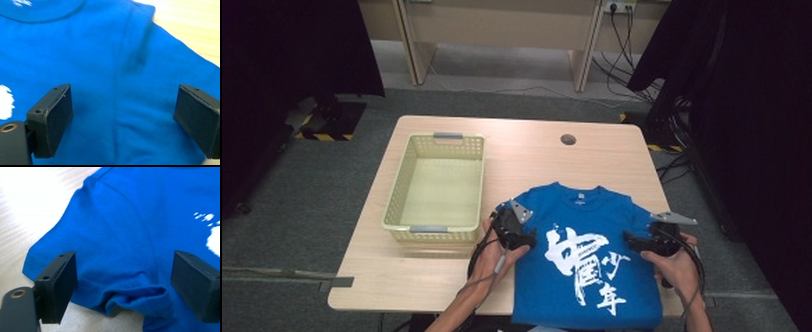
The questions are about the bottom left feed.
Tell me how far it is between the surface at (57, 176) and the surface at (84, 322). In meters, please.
0.175 m

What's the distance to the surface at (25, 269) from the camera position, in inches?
4.4 in

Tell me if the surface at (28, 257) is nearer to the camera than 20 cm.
yes

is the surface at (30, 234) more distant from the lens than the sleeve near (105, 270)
yes

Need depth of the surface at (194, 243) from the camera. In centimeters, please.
10.2 cm

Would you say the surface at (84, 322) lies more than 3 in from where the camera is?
yes

